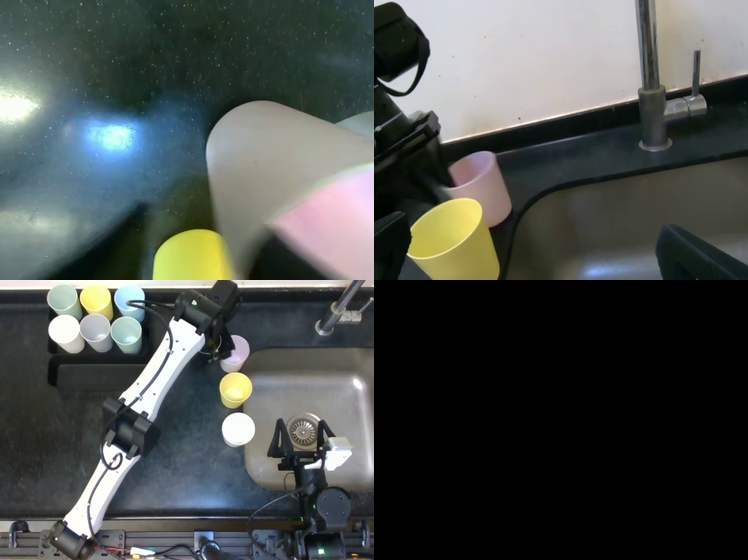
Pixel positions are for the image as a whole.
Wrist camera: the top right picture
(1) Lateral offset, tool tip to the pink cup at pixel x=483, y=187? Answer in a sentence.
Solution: Taken left-right from the claw, the pink cup at pixel x=483, y=187 is located 6.4 centimetres left.
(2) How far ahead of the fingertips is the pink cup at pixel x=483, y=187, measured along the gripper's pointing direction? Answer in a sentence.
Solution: The forward distance from the fingertips along the tool axis to the pink cup at pixel x=483, y=187 is 17.6 centimetres.
